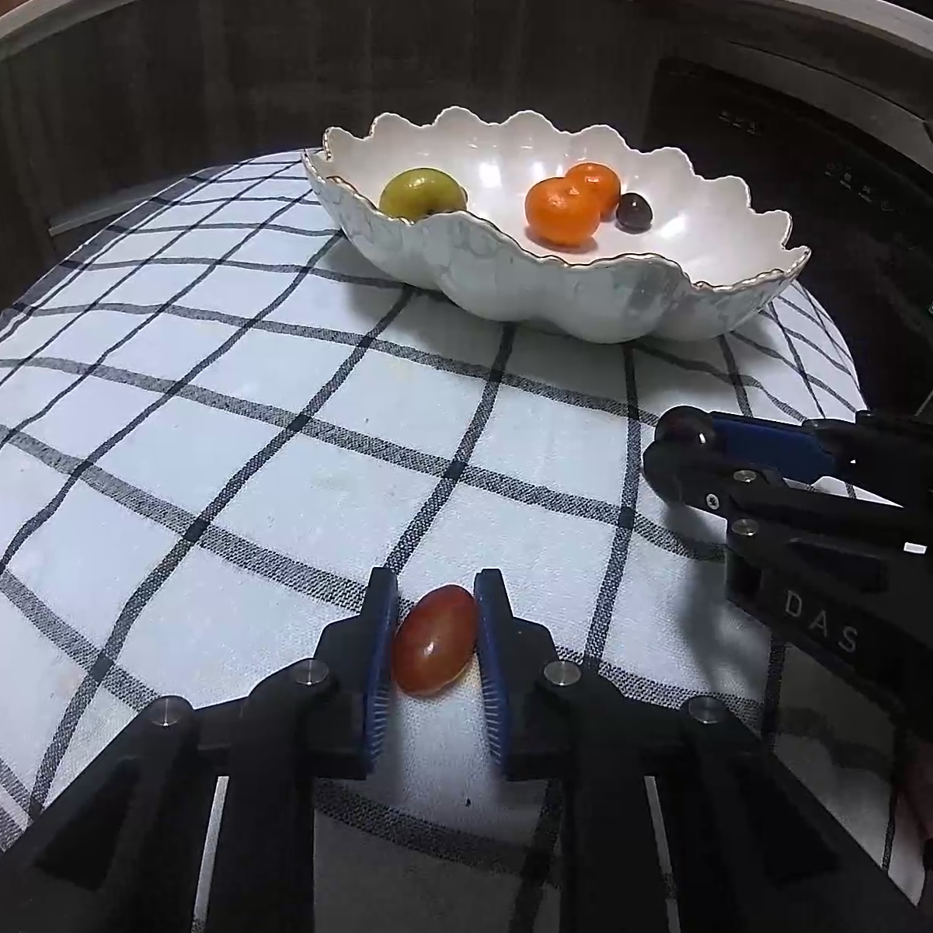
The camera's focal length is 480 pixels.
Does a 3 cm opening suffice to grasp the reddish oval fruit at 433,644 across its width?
yes

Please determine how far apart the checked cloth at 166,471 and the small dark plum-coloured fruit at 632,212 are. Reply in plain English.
Roughly 32.3 cm.

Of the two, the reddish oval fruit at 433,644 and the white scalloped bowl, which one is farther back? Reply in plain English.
The white scalloped bowl lies farther out.

